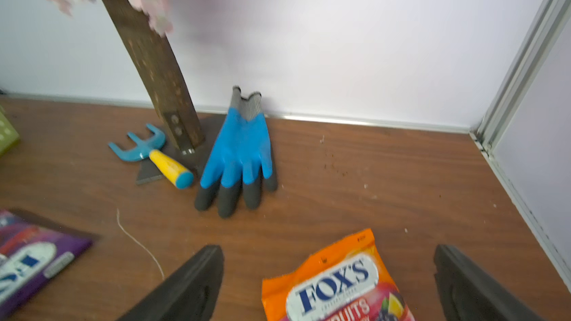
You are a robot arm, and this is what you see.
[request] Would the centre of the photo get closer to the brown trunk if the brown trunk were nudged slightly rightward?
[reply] yes
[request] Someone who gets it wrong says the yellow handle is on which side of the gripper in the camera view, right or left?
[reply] right
